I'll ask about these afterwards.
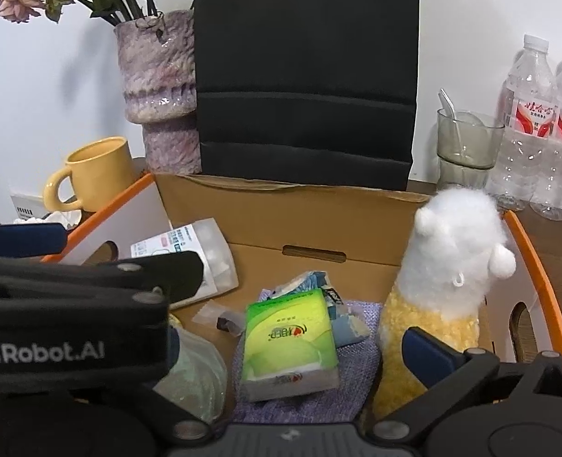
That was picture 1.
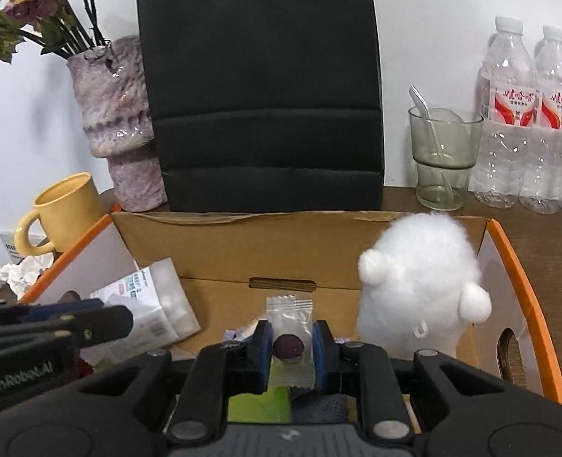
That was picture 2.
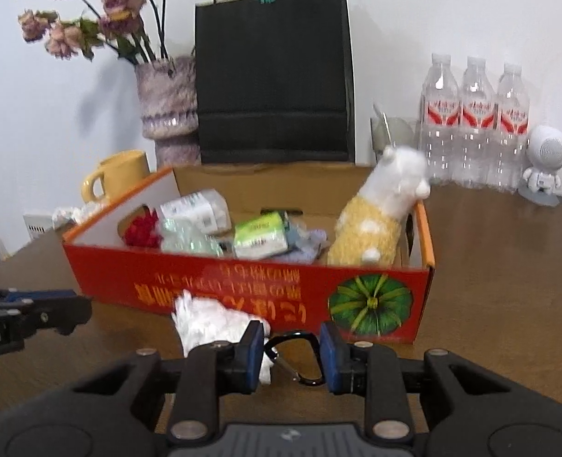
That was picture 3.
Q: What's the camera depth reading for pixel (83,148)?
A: 853 millimetres
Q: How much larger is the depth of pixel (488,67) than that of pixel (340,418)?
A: 278 millimetres
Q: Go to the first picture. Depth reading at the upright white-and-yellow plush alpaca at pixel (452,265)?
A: 147 millimetres
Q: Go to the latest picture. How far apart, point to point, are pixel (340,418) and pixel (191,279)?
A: 151 millimetres
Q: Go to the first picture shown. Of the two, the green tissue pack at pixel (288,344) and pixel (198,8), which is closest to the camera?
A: the green tissue pack at pixel (288,344)
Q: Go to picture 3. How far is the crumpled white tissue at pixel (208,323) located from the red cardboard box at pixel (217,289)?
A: 29 millimetres
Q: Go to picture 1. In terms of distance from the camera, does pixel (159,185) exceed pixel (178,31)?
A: no
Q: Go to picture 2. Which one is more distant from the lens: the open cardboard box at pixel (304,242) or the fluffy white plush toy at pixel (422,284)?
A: the open cardboard box
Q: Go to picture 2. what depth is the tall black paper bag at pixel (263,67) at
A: 308 millimetres
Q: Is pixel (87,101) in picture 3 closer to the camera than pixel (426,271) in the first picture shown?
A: no
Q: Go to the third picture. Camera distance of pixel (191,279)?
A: 261 millimetres
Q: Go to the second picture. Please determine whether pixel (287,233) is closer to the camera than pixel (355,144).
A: yes
